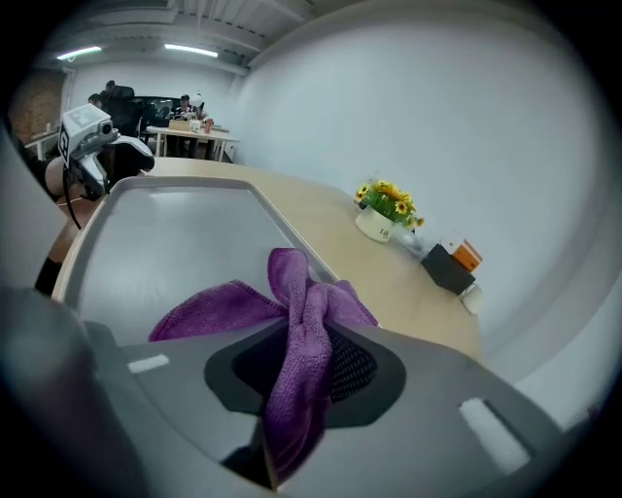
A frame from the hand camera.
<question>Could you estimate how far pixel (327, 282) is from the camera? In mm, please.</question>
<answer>174 millimeters.</answer>
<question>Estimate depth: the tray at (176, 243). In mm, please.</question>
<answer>129 millimeters.</answer>
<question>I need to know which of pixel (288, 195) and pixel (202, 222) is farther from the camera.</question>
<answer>Pixel (288, 195).</answer>
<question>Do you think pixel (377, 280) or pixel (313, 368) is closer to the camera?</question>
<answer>Pixel (313, 368).</answer>
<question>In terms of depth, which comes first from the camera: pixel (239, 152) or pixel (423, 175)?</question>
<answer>Pixel (423, 175).</answer>
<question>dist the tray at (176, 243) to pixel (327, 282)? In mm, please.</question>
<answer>180 millimeters.</answer>
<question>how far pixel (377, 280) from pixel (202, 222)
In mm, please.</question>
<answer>307 millimeters.</answer>
